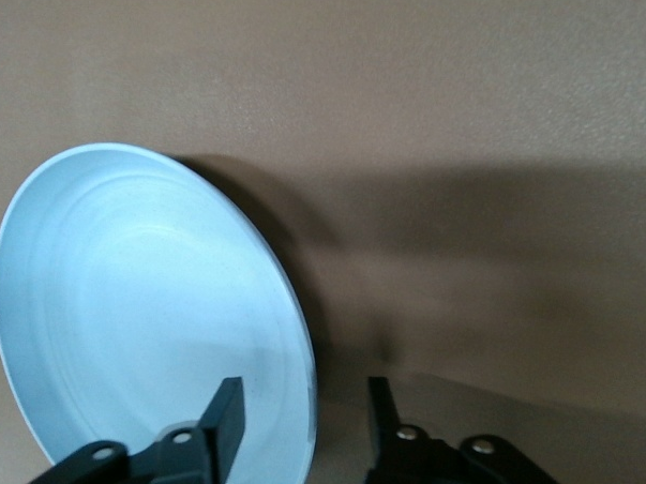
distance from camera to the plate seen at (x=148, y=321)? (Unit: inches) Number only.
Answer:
8.6
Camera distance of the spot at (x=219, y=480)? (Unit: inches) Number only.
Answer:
4.9
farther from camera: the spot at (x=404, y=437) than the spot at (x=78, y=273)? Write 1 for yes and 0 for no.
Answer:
0
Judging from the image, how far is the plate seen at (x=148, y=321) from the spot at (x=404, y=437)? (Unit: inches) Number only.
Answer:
6.2
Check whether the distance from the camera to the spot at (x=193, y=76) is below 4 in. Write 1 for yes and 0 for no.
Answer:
0
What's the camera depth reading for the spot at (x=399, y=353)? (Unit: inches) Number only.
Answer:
6.3
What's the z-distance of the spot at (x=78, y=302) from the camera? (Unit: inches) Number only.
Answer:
9.4
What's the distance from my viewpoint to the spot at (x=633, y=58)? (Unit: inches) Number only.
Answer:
4.4
